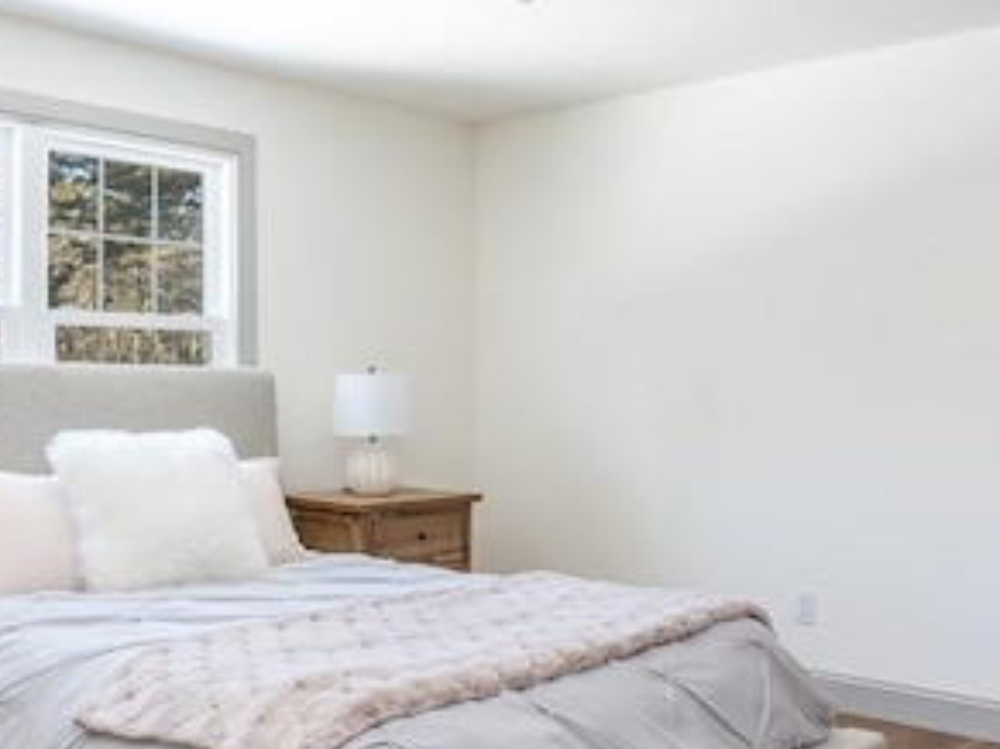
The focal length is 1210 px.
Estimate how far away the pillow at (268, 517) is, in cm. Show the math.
Edges: (257, 457), (287, 562)
Real size ≈ 35.4 cm
Size in the image = sqrt((287 - 257)^2 + (562 - 457)^2) = 109 px
Depth = focal length * real size / size in the image = 1210 * 35.4 / 109 = 393.0 cm
